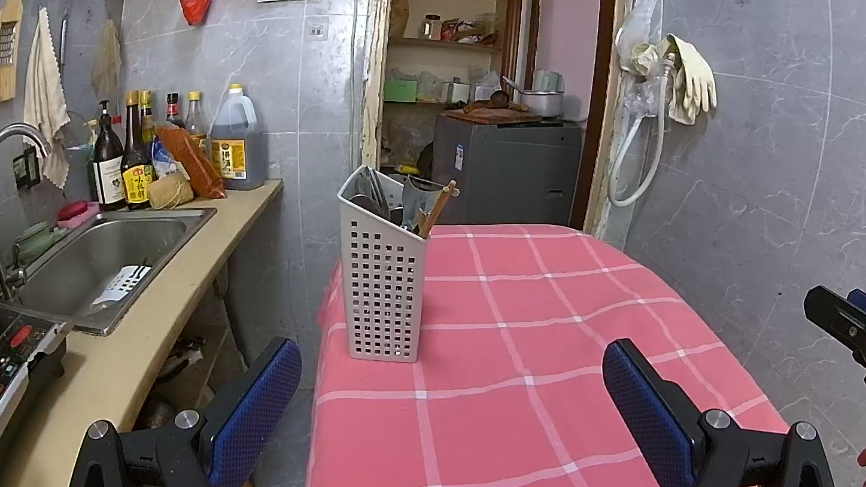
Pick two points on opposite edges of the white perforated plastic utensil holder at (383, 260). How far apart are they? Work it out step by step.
Actual size ≈ 7.1 cm
Edges: (342, 266), (424, 262)
Size in pixels = √((424 - 342)² + (266 - 262)²) = 82 px
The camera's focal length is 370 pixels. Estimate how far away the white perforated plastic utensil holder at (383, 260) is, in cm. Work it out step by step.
Depth = focal length · actual size / size in pixels = 370 · 7.1 / 82 = 32.0 cm
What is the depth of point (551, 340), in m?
0.398
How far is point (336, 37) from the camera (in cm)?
76.0
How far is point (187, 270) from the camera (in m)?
0.425
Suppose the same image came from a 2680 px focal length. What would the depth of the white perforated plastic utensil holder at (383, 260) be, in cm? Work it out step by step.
Depth = focal length · actual size / size in pixels = 2680 · 7.1 / 82 = 232.0 cm
